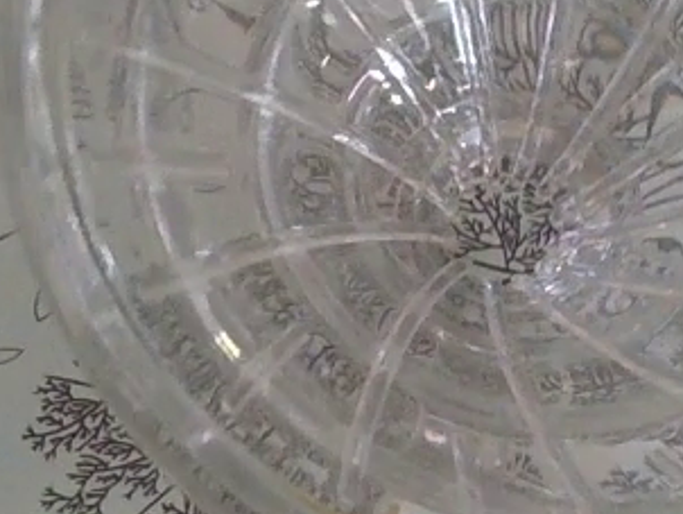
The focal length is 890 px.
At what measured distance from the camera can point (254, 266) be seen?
0.153 meters

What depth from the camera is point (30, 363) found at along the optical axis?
0.155m

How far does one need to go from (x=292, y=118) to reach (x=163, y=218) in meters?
0.028

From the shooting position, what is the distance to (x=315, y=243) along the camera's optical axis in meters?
0.153

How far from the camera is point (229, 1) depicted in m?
0.162

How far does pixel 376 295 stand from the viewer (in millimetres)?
151

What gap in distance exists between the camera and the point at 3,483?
15.1cm

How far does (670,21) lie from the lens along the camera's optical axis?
0.157m

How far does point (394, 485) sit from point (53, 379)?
6.1cm

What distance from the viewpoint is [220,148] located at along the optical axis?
0.514 ft

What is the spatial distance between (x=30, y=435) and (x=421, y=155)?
0.082 meters

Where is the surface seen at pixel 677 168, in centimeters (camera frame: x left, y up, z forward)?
(-5.9, 1.6, 15.1)

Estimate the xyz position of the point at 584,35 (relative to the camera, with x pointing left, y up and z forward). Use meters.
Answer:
(-0.044, 0.040, 0.157)

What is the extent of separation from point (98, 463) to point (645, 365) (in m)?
0.094

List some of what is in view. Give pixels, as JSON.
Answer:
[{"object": "clear dripper", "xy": [580, 175]}]
